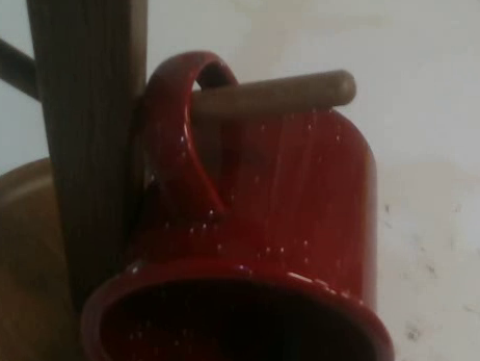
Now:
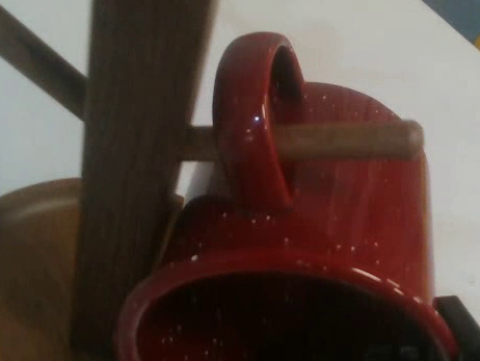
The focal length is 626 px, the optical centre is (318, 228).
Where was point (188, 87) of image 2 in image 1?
[127, 65]
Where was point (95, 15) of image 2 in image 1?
[29, 10]
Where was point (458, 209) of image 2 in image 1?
[440, 143]
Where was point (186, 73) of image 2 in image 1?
[122, 52]
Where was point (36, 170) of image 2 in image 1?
[26, 150]
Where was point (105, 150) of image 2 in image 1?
[65, 129]
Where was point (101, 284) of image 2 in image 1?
[89, 251]
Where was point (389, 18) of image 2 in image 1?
out of view
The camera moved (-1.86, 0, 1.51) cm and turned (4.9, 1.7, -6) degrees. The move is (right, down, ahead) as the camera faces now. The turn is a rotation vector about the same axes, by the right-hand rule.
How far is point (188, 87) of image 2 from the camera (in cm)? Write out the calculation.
Match in image 1: (127, 65)
Lens distortion: small
Corrected for the turn = (127, 65) rotated by (-4.9, -1.7, 6) degrees = (126, 100)
Parallax in x = 126 - 188 = -62 px
Pixels from centre = 126 - 318 = -192 px
Depth = (focal length * move right - pixels from centre * move ahead) / parallax = (626 * (-1.86) - (-192) * 1.51) / (-62) = (-1164.36 - (-289.92)) / (-62) = -874.44 / (-62) = 14.1 cm
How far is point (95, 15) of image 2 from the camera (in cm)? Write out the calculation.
Match in image 1: (29, 10)
Lens distortion: small
Corrected for the turn = (29, 10) rotated by (-4.9, -1.7, 6) degrees = (36, 37)
Parallax in x = 36 - 95 = -59 px
Pixels from centre = 36 - 318 = -282 px
Depth = (focal length * move right - pixels from centre * move ahead) / parallax = (626 * (-1.86) - (-282) * 1.51) / (-59) = (-1164.36 - (-425.82)) / (-59) = -738.54 / (-59) = 12.5 cm
